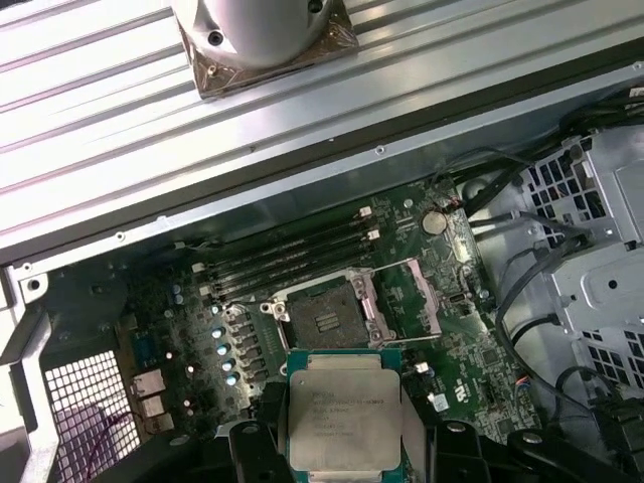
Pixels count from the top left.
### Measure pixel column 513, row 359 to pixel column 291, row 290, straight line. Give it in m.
roughly 0.195 m

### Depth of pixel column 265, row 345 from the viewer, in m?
roughly 0.341 m

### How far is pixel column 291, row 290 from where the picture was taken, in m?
roughly 0.343 m

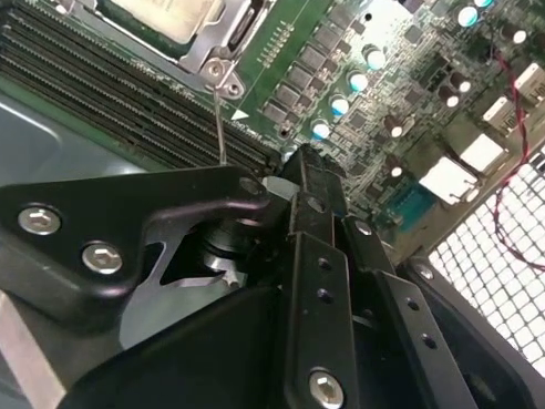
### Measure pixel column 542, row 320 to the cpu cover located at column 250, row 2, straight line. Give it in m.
roughly 0.162 m

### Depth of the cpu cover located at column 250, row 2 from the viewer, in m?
roughly 0.182 m

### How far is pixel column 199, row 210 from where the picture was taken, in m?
roughly 0.095 m

